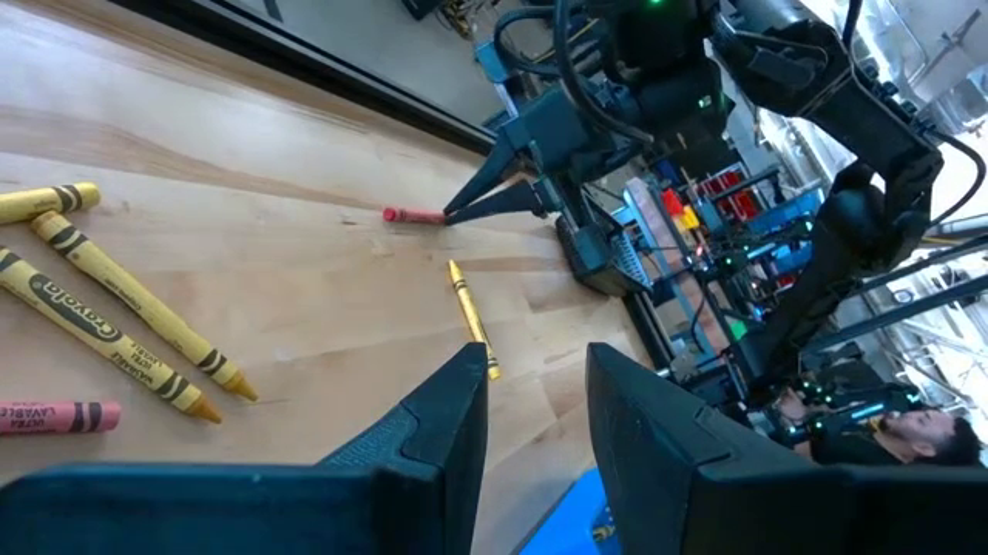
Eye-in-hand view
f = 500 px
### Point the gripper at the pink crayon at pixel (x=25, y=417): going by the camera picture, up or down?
down

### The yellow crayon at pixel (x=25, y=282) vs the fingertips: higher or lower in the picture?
higher

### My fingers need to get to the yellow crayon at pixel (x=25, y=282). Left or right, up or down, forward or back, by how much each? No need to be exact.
left by 154 mm, up by 4 mm, forward by 44 mm

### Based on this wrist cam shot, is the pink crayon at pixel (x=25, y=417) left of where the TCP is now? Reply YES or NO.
YES

